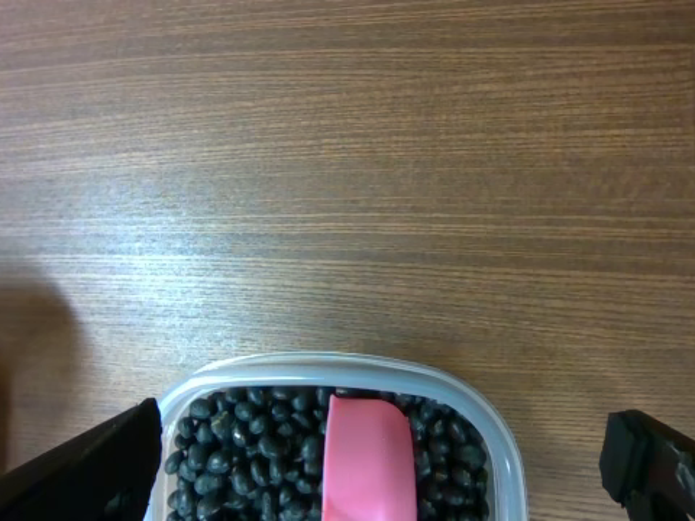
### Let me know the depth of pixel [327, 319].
26.7 centimetres

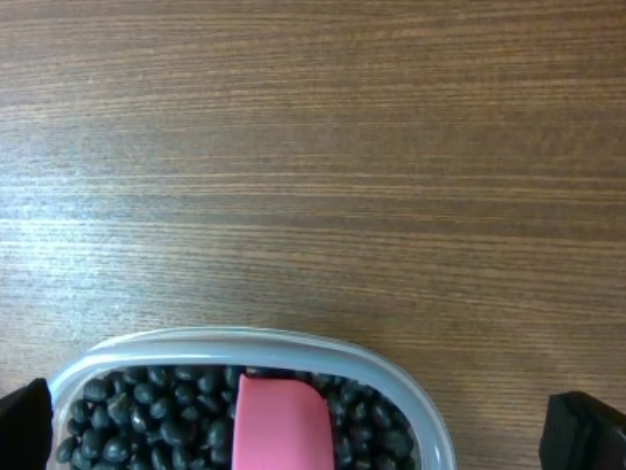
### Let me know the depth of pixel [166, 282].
27.3 centimetres

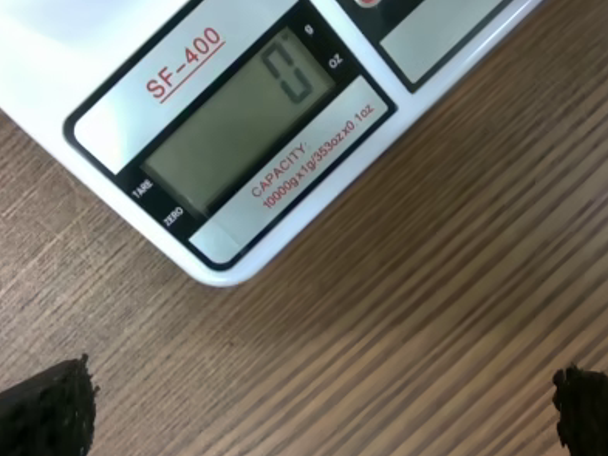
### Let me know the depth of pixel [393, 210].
15.9 centimetres

